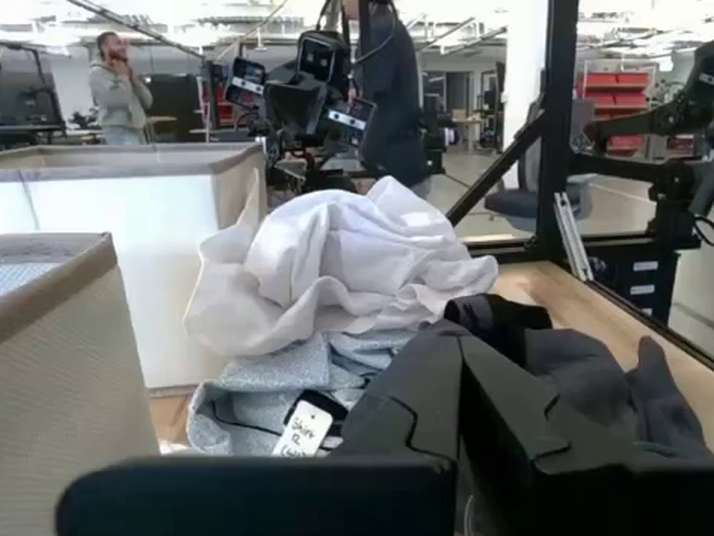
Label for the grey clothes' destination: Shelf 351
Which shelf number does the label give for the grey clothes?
The label says the grey clothes go on shelf 351.
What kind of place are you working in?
I'm in a large, bright indoor workspace with robotic equipment and people in the background.
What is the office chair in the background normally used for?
Sitting on
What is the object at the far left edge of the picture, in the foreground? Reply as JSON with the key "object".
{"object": "beige fabric bin"}
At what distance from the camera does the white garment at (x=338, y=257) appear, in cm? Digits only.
43.3
